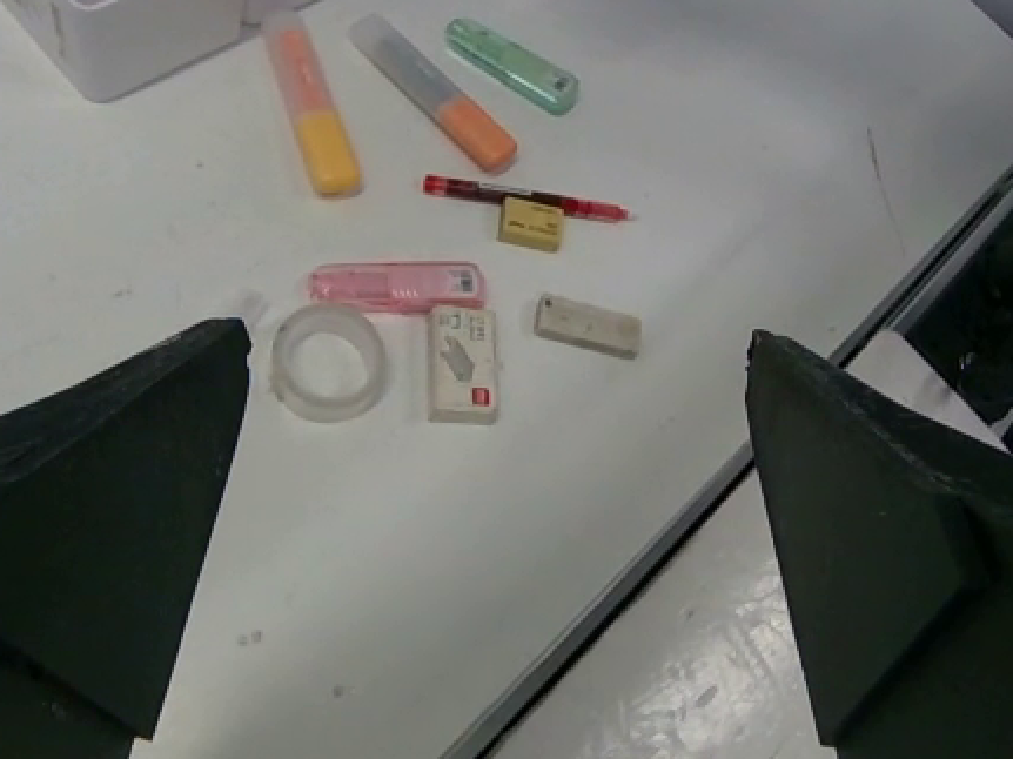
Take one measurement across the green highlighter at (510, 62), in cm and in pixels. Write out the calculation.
Real size ≈ 8.7 cm
Endpoints: (448, 25), (575, 102)
Apparent size = √((575 - 448)² + (102 - 25)²) = 149 px
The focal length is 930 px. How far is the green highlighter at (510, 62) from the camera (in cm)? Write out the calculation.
Distance from the camera = focal length · real size / apparent size = 930 · 8.7 / 149 = 54.3 cm
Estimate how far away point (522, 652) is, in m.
0.389
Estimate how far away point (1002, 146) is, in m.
0.663
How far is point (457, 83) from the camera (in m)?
0.532
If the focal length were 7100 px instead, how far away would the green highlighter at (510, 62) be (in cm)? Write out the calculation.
Distance from the camera = focal length · real size / apparent size = 7100 · 8.7 / 149 = 414.6 cm
